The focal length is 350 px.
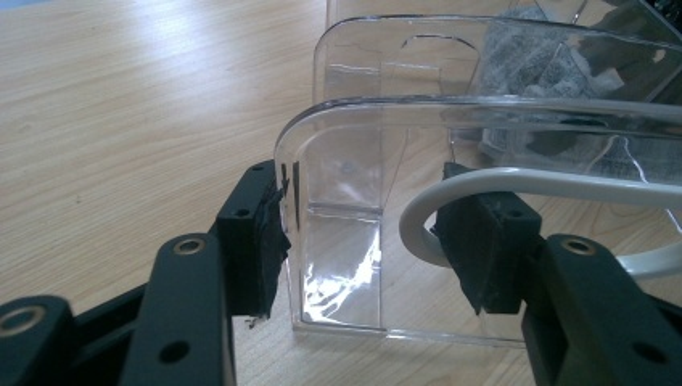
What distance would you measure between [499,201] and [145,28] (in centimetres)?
38.9

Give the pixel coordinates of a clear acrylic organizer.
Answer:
(484, 145)

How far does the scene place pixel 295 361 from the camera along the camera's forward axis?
171 mm

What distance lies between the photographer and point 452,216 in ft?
0.330

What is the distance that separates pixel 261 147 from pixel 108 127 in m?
0.116

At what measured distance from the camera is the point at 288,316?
7.24 inches

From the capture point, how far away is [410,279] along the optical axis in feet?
0.658

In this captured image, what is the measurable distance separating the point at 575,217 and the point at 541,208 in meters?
0.022

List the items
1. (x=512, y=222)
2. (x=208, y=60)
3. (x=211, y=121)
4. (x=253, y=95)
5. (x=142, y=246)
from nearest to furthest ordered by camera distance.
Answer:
1. (x=512, y=222)
2. (x=142, y=246)
3. (x=211, y=121)
4. (x=253, y=95)
5. (x=208, y=60)

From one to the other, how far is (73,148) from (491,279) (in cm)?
28.3

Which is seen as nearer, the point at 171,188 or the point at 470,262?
the point at 470,262

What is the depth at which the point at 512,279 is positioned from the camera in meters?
0.081

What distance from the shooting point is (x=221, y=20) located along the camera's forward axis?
364 millimetres

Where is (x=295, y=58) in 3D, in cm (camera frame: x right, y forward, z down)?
(-4.3, 32.9, -12.7)

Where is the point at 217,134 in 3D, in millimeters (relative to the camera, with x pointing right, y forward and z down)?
(-93, 262, -44)

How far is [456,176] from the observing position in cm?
9.2

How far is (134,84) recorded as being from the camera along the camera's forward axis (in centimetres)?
29.2

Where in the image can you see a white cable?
(565, 184)

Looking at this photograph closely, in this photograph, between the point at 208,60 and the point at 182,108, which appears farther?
the point at 208,60
